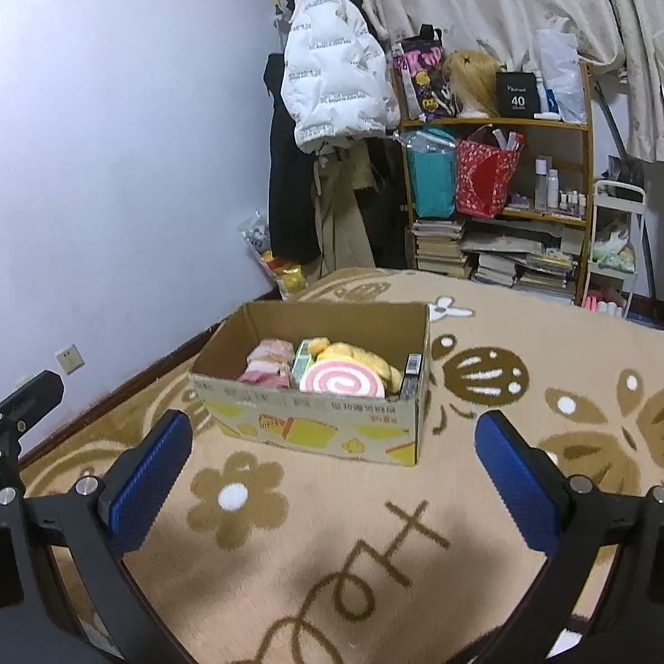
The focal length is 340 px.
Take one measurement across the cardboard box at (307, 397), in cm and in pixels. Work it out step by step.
Real span ~ 17.6 cm
Edge pixels: (301, 450), (318, 302)
Apparent span = sqrt((318 - 301)**2 + (450 - 302)**2) = 149 px
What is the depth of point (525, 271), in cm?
111.6
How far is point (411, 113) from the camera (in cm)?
103.8
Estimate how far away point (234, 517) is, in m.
0.290
